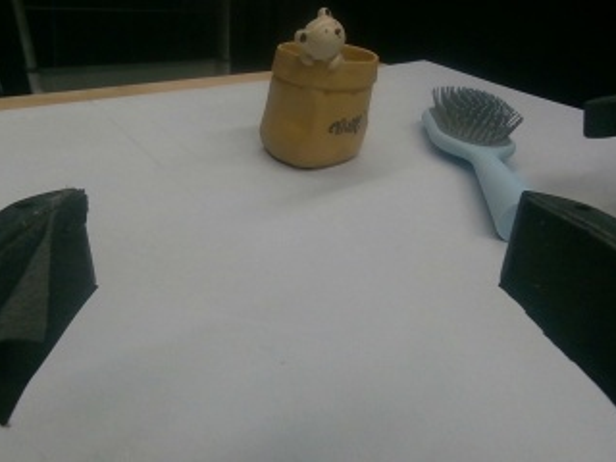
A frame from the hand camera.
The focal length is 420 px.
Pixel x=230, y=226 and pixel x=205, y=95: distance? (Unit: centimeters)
The distance separating pixel x=230, y=226 and pixel x=205, y=95 is roughly 25.0 cm.
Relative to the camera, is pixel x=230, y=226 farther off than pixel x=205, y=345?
Yes.
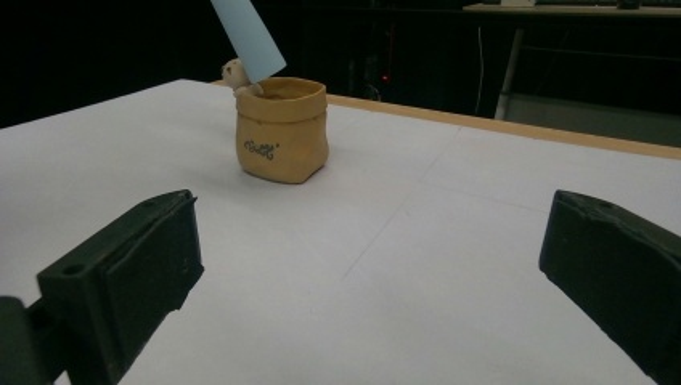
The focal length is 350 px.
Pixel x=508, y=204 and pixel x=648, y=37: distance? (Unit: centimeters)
The distance separating pixel x=508, y=204 and pixel x=648, y=37 is roughly 146.5 cm.
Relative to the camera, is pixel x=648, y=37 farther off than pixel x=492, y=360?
Yes.
